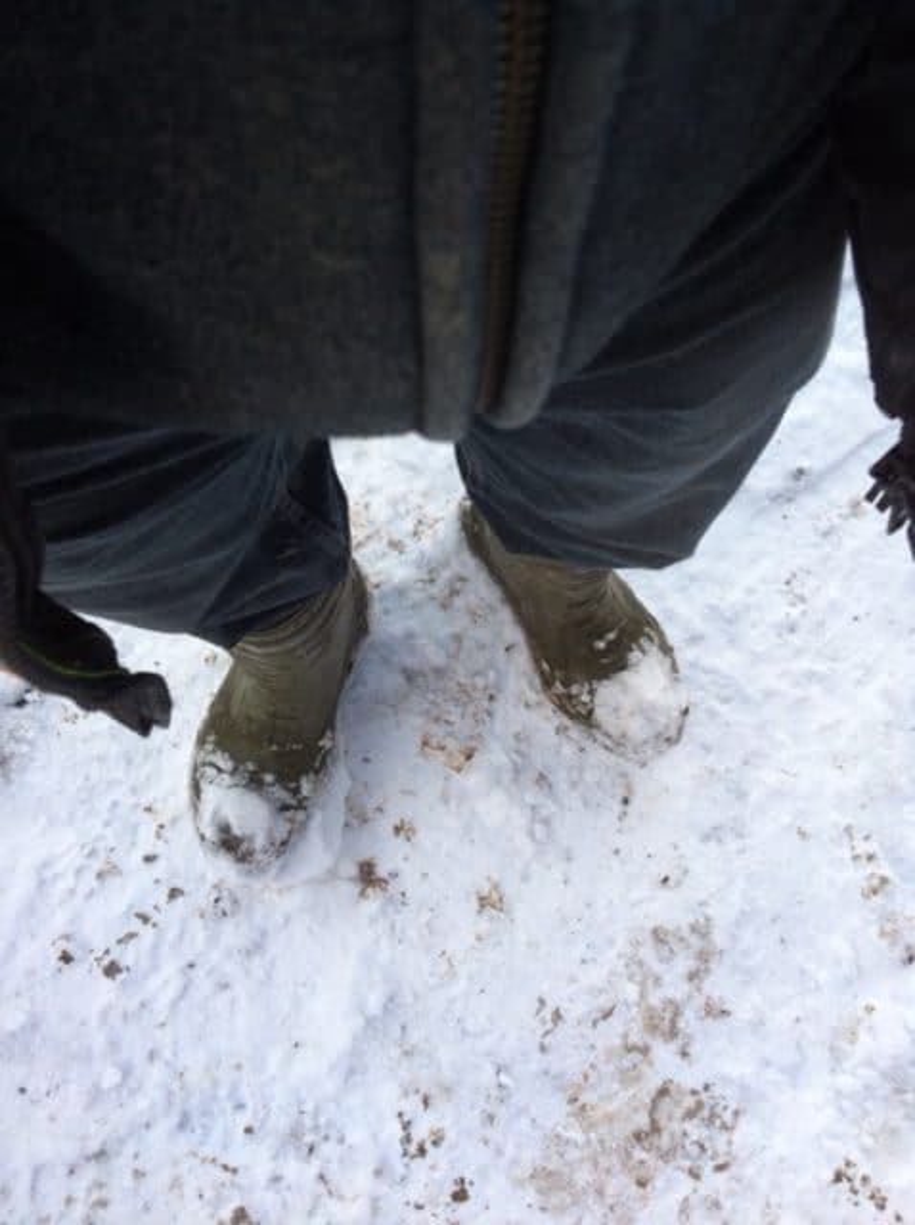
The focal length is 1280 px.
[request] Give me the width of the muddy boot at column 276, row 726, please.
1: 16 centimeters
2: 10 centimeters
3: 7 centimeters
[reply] 2
